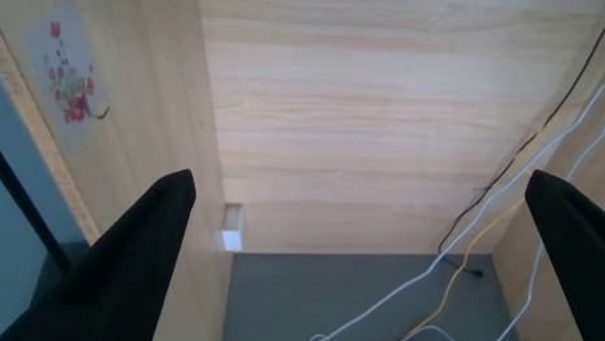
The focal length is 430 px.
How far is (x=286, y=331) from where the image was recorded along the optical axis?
99.8cm

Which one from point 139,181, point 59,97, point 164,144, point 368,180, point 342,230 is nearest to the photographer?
point 59,97

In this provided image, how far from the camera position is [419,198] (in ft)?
3.325

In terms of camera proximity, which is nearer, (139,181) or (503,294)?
(139,181)

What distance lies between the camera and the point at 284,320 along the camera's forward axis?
101.4cm

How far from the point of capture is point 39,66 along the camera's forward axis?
0.278 metres

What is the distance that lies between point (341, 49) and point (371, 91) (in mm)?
101

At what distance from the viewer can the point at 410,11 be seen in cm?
71.9

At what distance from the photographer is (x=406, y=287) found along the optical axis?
108.4 cm

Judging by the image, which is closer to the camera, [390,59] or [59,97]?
[59,97]

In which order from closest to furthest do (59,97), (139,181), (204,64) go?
(59,97) → (139,181) → (204,64)

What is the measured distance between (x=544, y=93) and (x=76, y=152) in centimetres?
80.3

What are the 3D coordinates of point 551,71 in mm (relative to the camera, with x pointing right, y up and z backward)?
(450, 177, -798)

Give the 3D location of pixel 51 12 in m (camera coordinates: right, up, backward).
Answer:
(-0.151, 0.095, -0.294)

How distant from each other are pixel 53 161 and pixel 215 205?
1.809 ft

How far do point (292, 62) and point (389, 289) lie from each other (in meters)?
0.612

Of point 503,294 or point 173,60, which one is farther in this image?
point 503,294

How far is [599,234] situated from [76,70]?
325 millimetres

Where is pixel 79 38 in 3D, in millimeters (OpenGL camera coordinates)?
(-151, 89, -328)

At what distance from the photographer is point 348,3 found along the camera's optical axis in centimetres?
70.8

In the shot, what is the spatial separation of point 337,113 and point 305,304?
1.545ft

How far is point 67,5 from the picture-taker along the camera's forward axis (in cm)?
31.5

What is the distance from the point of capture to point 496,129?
0.884 metres
